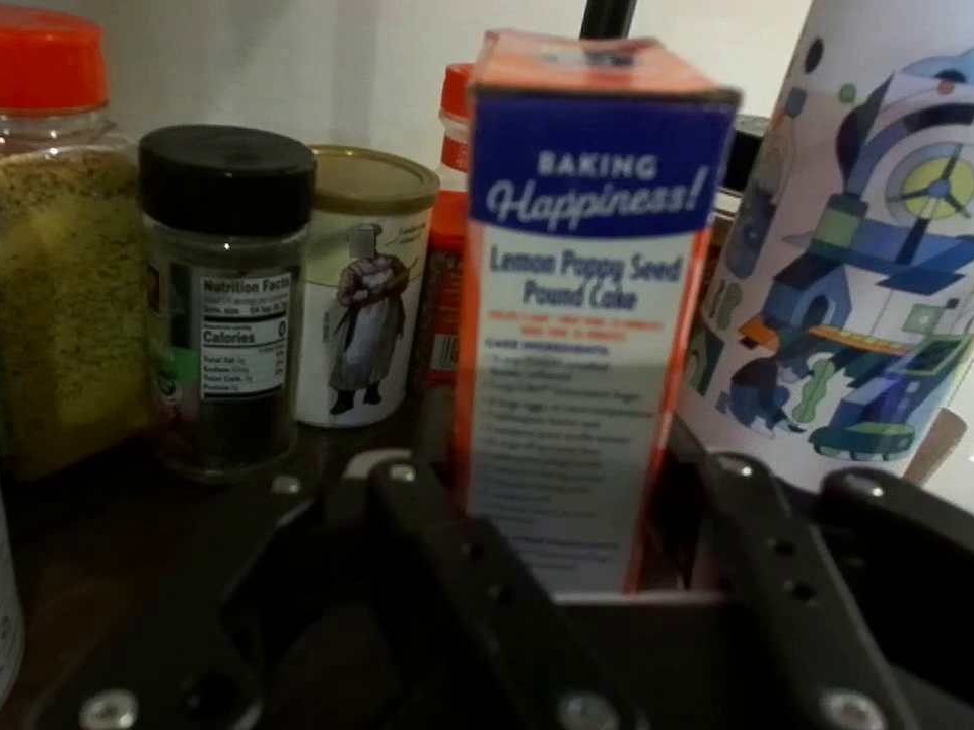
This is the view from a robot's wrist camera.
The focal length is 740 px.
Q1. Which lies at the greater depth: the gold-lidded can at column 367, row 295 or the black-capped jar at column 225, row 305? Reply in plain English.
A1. Between the gold-lidded can at column 367, row 295 and the black-capped jar at column 225, row 305, the object deeper in the scene is the gold-lidded can.

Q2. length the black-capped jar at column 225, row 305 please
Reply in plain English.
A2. Measured along its longest side, the black-capped jar at column 225, row 305 is about 123 millimeters.

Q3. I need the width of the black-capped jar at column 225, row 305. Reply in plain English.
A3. From the image, the width of the black-capped jar at column 225, row 305 is estimated at 50 millimeters.

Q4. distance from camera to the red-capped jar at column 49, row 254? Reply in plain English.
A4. From the viewpoint of this photo, the red-capped jar at column 49, row 254 is 225 millimeters away.

